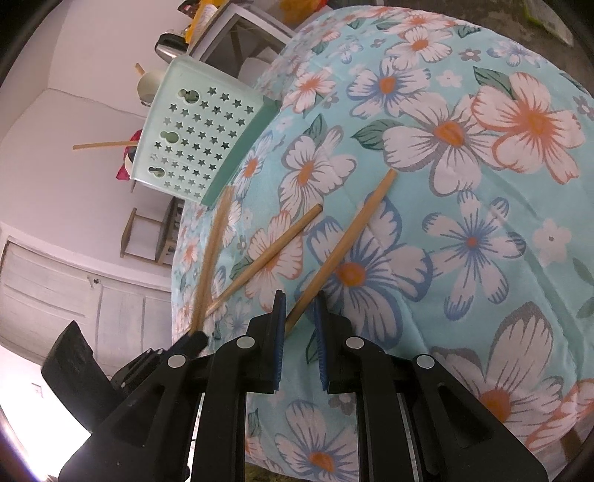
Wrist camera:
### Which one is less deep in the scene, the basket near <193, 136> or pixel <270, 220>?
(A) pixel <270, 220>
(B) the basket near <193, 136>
(A) pixel <270, 220>

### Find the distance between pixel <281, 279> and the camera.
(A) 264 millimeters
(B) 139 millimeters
(B) 139 millimeters

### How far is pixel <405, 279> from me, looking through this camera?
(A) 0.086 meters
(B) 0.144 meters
(A) 0.086 meters

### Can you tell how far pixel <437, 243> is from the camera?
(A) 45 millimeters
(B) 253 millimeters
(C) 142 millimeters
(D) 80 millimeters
(D) 80 millimeters

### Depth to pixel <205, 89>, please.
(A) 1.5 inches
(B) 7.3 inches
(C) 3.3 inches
(B) 7.3 inches

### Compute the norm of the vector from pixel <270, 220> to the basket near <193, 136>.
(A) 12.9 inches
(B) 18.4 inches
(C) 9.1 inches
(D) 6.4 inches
(D) 6.4 inches

